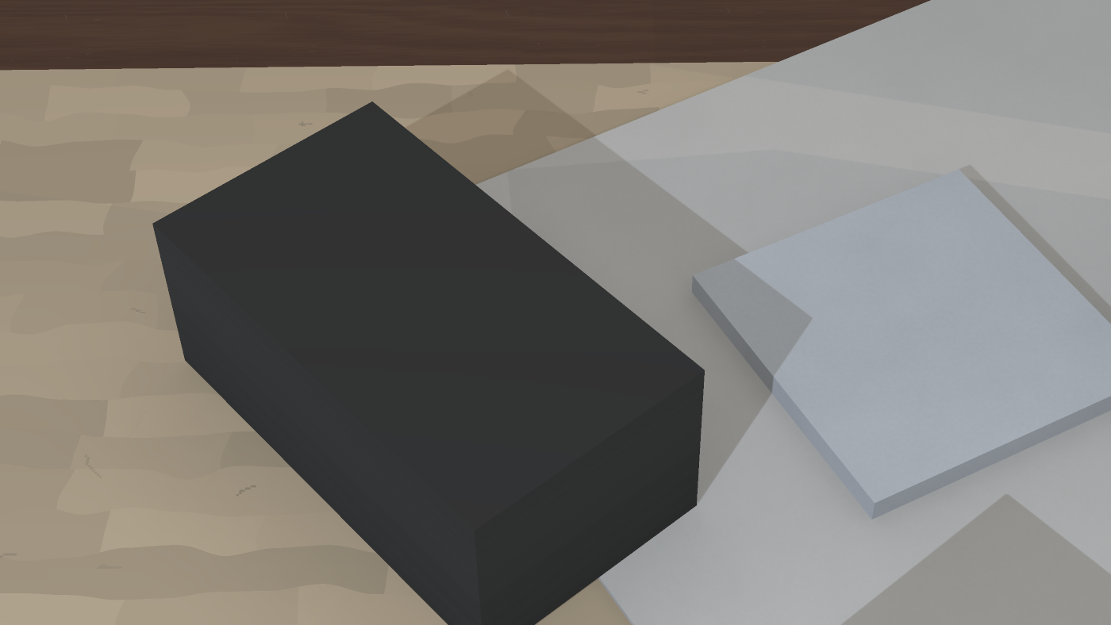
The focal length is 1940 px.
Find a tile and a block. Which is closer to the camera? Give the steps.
Tile: pixel (915, 339), depth ≈ 44.4 cm
Block: pixel (435, 370), depth ≈ 38.9 cm
Comparison: 38.9 < 44.4
Answer: block
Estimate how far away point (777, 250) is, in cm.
46.5
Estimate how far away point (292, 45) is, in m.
1.598
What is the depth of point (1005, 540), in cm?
41.3
